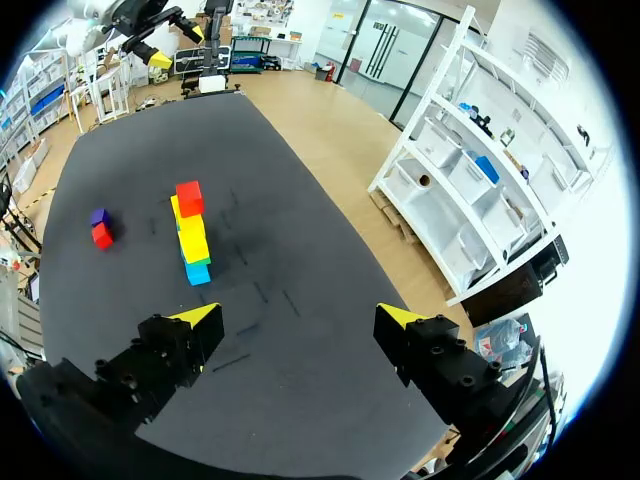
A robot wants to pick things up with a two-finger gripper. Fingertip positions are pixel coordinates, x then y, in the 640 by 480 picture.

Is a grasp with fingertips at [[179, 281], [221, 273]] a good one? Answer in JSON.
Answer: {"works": false, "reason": "misses"}

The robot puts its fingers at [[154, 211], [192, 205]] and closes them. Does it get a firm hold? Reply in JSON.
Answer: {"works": false, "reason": "finger_hits_object"}

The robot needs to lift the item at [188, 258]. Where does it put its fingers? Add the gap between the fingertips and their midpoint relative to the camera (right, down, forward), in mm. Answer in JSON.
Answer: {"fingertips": [[171, 223], [212, 213]], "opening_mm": 54, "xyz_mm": [-142, -18, 234]}

